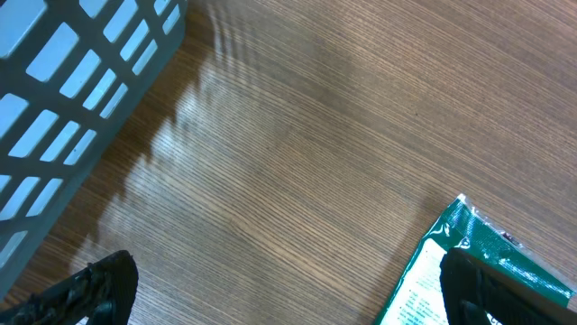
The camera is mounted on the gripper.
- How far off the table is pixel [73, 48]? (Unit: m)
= 0.111
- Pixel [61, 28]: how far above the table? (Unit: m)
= 0.123
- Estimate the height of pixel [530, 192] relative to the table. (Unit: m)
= 0.000
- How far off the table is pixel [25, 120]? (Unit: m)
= 0.107
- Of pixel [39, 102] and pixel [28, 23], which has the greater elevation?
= pixel [28, 23]
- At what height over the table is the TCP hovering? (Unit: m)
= 0.147
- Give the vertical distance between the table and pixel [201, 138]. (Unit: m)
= 0.000
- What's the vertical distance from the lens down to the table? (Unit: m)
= 0.246
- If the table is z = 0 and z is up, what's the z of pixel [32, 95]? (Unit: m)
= 0.113
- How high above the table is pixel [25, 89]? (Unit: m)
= 0.118
